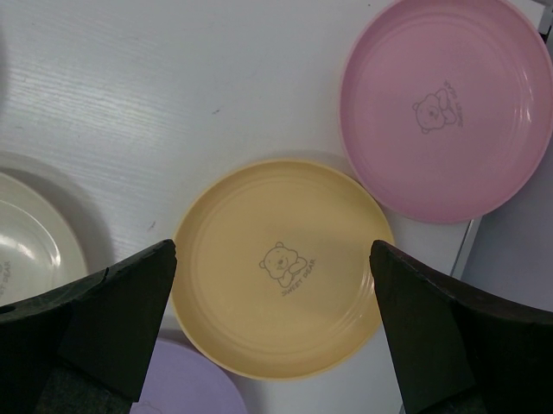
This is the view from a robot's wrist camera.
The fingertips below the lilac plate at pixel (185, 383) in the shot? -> no
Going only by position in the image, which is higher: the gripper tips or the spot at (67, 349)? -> the gripper tips
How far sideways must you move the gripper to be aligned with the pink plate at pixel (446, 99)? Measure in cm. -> right 15.3 centimetres
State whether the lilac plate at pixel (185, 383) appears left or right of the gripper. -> left
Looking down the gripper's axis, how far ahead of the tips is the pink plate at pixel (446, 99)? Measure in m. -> about 0.193 metres
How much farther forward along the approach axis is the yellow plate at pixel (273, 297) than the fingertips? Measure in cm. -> about 5.4 centimetres
